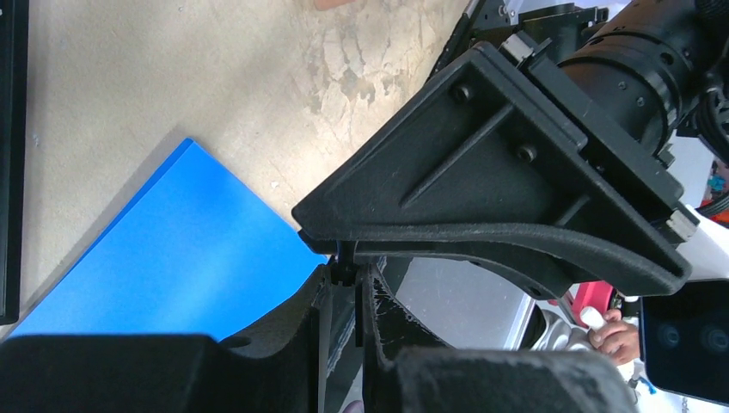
Check if the spot at pixel column 276, row 49 is closer to camera than the spot at pixel column 28, row 324.

No.

What is the depth value of the spot at pixel column 128, row 362? A rough figure will do.

3 cm.

If I'm looking through this camera, how far away is the spot at pixel column 509, row 226? A rough figure will do.

12 cm.

